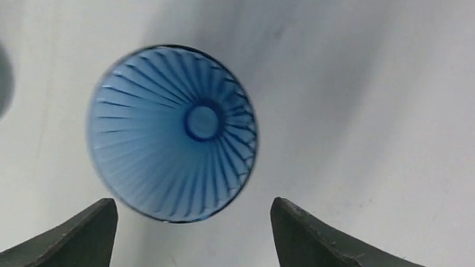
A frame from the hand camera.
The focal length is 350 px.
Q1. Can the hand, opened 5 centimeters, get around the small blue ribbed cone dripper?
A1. no

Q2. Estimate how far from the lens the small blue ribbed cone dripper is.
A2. about 24.3 centimeters

